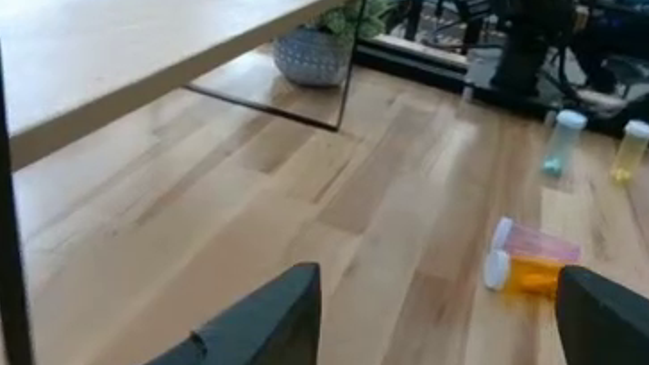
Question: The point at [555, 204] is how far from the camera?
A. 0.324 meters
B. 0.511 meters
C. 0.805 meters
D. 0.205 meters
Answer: B.

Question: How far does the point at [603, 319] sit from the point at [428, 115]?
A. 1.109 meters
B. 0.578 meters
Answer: B.

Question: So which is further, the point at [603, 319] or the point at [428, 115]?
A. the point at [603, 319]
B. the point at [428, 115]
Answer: B.

